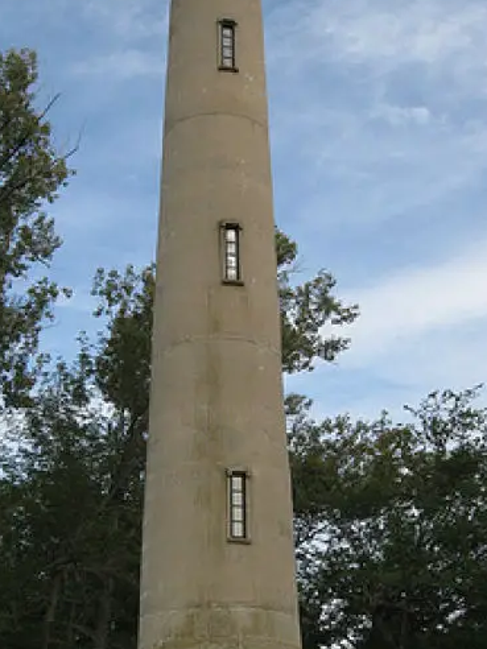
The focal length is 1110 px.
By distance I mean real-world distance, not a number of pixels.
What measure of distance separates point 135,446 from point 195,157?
12.1 metres

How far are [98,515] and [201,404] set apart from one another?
11768 mm

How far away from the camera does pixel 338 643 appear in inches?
1204

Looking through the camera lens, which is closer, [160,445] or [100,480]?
[160,445]

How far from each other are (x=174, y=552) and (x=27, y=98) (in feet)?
51.4

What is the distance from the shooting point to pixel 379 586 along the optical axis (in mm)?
28837

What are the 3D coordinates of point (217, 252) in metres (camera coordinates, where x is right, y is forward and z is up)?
(-0.42, 17.92, 1.15)

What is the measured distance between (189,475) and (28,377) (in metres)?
12.4

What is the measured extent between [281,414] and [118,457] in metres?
12.1

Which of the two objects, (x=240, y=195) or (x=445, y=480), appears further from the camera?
(x=445, y=480)

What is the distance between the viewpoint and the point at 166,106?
1942 centimetres

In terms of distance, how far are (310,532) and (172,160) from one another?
15.2 metres

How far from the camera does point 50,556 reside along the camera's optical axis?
91.4ft

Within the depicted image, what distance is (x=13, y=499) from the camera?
27.4 metres

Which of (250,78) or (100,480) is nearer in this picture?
(250,78)

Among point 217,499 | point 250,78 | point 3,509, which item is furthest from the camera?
point 3,509

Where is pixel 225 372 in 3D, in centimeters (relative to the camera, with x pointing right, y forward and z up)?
(-29, 1722, -75)

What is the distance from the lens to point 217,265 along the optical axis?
1785 centimetres

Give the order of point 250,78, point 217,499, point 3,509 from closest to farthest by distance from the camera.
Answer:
point 217,499
point 250,78
point 3,509

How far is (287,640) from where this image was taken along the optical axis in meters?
16.2

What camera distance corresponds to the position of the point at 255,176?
61.2ft

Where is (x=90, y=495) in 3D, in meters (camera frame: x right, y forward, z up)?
(-3.89, 28.13, -4.35)

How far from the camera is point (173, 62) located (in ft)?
64.2
